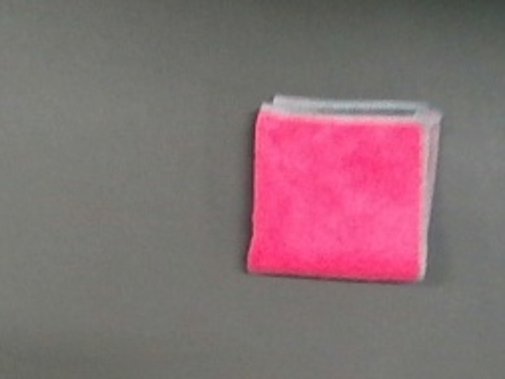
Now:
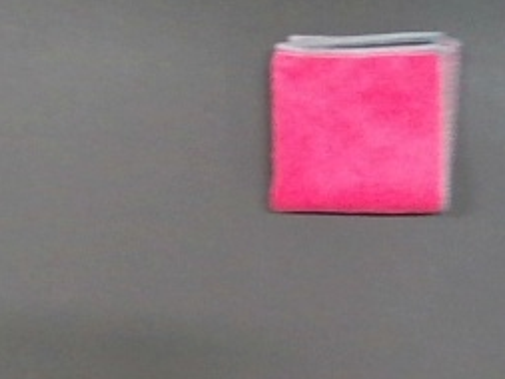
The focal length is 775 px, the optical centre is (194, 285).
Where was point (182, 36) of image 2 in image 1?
[162, 90]
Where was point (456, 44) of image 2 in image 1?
[438, 117]
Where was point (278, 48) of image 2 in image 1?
[263, 110]
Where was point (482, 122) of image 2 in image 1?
[459, 194]
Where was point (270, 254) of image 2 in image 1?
[243, 315]
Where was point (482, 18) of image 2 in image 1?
[462, 93]
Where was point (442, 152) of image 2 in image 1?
[420, 222]
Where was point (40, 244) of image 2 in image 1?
[1, 294]
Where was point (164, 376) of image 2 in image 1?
out of view
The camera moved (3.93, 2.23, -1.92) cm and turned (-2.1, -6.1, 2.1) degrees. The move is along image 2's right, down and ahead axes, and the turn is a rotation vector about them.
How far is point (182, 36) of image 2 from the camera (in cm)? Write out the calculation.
Same point in image 1: (162, 90)
Lens distortion: small
Corrected for the turn = (162, 90) rotated by (2.1, 6.1, -2.1) degrees = (237, 59)
Parallax in x = 237 - 182 = 55 px
Pixels from centre = 237 - 194 = 43 px
Depth = (focal length * move right - pixels from centre * move ahead) / parallax = (775 * 3.93 - 43 * (-1.92)) / 55 = (3045.75 - (-82.56)) / 55 = 3128.31 / 55 = 56.9 cm
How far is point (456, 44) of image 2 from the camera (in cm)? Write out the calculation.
Same point in image 1: (438, 117)
Lens distortion: small
Corrected for the turn = (438, 117) rotated by (2.1, 6.1, -2.1) degrees = (528, 69)
Parallax in x = 528 - 456 = 72 px
Pixels from centre = 528 - 194 = 334 px
Depth = (focal length * move right - pixels from centre * move ahead) / parallax = (775 * 3.93 - 334 * (-1.92)) / 72 = (3045.75 - (-641.28)) / 72 = 3687.03 / 72 = 51.2 cm
